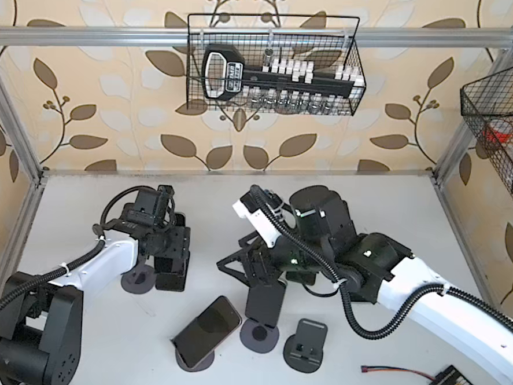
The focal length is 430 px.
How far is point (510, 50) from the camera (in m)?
0.94
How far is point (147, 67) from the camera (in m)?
1.01
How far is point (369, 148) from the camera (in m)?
1.20
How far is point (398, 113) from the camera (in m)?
1.11
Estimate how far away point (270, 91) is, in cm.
89.2
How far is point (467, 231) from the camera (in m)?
1.16
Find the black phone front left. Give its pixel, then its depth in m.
(195, 341), 0.852 m
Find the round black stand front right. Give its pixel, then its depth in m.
(303, 349), 0.843 m
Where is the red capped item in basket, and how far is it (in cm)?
(500, 131), 89.4 cm
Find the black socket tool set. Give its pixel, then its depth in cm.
(294, 83), 83.9 cm
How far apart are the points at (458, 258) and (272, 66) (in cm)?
67.2
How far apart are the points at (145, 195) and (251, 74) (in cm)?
33.5
